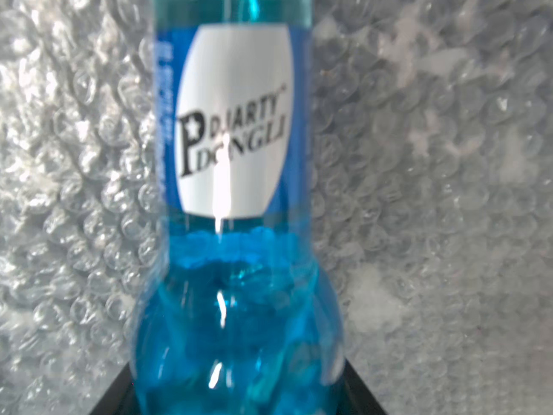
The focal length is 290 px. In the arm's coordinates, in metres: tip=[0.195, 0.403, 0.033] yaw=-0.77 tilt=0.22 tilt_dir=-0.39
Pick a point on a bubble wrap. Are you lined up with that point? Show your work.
Bubble wrap: pixel (488, 45)
Where the gripper would land: (233, 312)
Gap right in the picture: about 0.081 m
Gap up in the picture: about 0.091 m
Picture right, in the arm's axes = (cos(yaw), sin(yaw)) = (cos(-0.77), sin(-0.77)) = (0.718, -0.696)
Picture up, in the arm's axes = (-sin(yaw), cos(yaw)) = (0.696, 0.718)
Move = gap right * picture right + gap up * picture up = 0.081 * (0.718, -0.696) + 0.091 * (0.696, 0.718) = (0.121, 0.009) m
New position = tip + move = (0.195, 0.403) + (0.121, 0.009) = (0.316, 0.412) m
Length of the move = sqrt(0.121^2 + 0.009^2) = 0.121 m
Lined up (within 0.02 m)? 0.121 >= 0.02, so no
